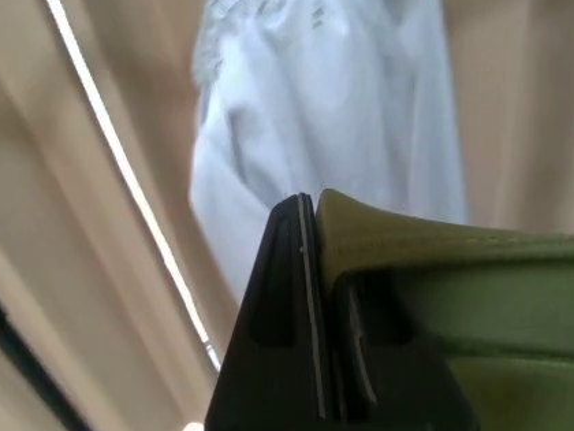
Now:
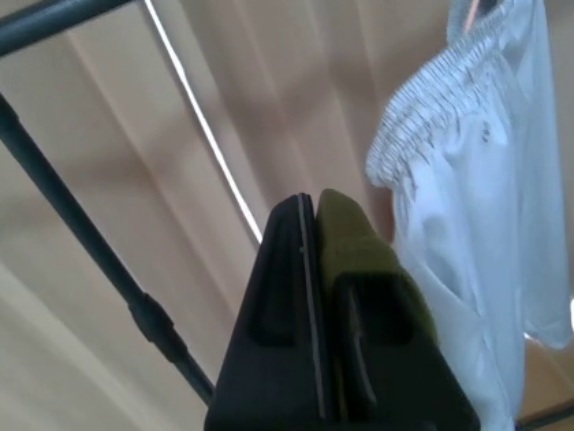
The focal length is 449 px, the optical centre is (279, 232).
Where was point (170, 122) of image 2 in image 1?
[43, 65]
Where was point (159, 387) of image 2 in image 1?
[30, 398]
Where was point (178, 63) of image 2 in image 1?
out of view
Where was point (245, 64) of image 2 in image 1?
[132, 11]
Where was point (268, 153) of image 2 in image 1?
[157, 119]
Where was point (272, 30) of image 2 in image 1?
out of view
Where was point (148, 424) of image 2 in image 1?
out of view
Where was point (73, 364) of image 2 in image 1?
out of view
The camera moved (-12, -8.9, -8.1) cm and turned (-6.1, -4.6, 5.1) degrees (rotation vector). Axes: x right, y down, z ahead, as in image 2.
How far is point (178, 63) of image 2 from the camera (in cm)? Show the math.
In image 1: out of view, so can't triangulate
Depth by eye: about 58.5 cm
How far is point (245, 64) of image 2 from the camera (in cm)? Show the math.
In image 1: (132, 11)
Lens distortion: small
With the camera's turn undone = (132, 11) rotated by (6.1, 4.6, -5.1) degrees = (142, -32)
Parallax in x = 142 - 245 = -103 px
Pixels from centre = 142 - 279 = -137 px
Depth = (focal length * move right - pixels from centre * move ahead) / parallax = (449 * (-12) - (-137) * (-8.1)) / (-103) = (-5388 - 1109.7) / (-103) = -6497.7 / (-103) = 63.1 cm
